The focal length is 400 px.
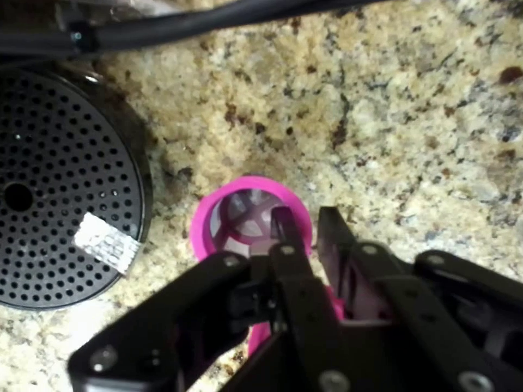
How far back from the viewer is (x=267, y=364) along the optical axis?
0.278 ft

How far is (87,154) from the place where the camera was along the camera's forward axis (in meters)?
0.176

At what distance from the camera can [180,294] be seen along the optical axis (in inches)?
4.09

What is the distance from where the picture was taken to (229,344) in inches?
4.69

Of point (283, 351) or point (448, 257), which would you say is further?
point (448, 257)

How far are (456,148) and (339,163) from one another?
5.7 centimetres

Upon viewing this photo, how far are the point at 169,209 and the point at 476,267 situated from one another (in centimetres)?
14.8

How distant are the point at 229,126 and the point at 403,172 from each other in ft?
0.302

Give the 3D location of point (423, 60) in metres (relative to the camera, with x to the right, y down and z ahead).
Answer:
(0.076, -0.064, 0.195)

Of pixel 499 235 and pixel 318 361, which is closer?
pixel 318 361

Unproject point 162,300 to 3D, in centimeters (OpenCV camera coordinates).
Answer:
(-2.6, 2.7, 10.1)

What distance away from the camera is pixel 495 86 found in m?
0.198

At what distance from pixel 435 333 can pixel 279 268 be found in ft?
0.153

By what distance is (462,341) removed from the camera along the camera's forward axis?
82mm

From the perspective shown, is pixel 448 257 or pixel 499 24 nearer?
pixel 448 257

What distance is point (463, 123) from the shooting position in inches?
7.97

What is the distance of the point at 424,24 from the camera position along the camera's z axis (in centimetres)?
19.1
